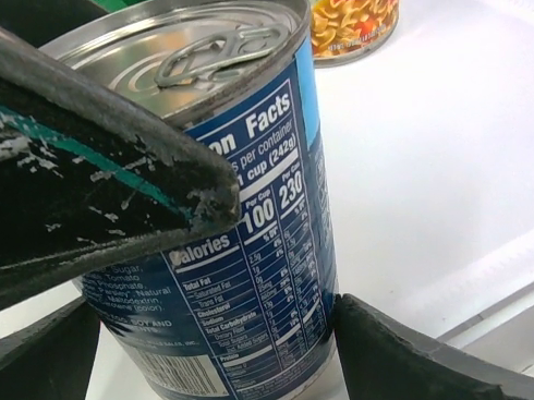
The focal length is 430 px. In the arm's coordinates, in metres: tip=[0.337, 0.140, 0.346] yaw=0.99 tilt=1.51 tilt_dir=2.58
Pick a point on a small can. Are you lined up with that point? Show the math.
Small can: pixel (218, 317)
Going straight down, the gripper lands at: (230, 342)
Offset right in the image ≈ 0.009 m (as if seen from straight overhead; perspective puts the point's pixel left of the landing spot)
Offset up in the image ≈ -0.025 m (as if seen from straight overhead; perspective puts the point's pixel above the landing spot)
Image right, in the arm's axes = (cos(yaw), sin(yaw)) = (cos(0.99), sin(0.99)) = (0.549, 0.836)
Image up, in the arm's axes = (-sin(yaw), cos(yaw)) = (-0.836, 0.549)
Move = offset right * image right + offset up * image up = 0.009 * (0.549, 0.836) + (-0.025) * (-0.836, 0.549) = (0.026, -0.006) m
Target = tip + move = (0.337, 0.140) + (0.026, -0.006) = (0.363, 0.134) m
Distance to move = sqrt(0.026^2 + (-0.006)^2) = 0.027 m
Lined up (within 0.02 m)? 0.027 >= 0.02, so no
